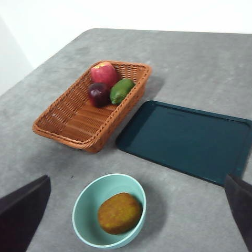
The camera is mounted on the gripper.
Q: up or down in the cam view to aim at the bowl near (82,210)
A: down
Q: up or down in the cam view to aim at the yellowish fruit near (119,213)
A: down
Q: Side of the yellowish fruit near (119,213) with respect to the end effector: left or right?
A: left
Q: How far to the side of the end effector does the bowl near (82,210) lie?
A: left: 0.093 m
